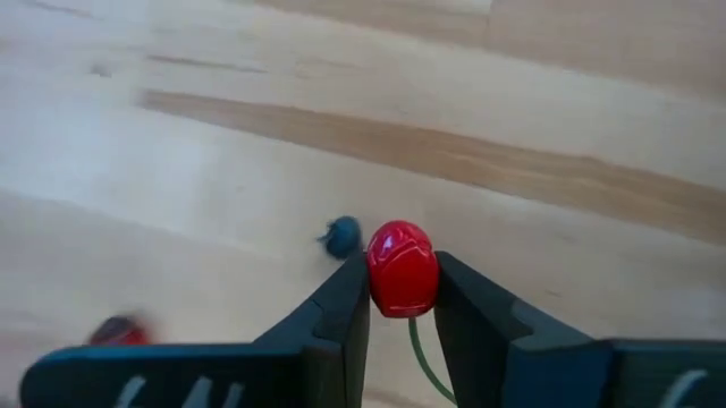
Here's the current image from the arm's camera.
Q: is the red cherry near (399, 256) over 3 centimeters wide
A: No
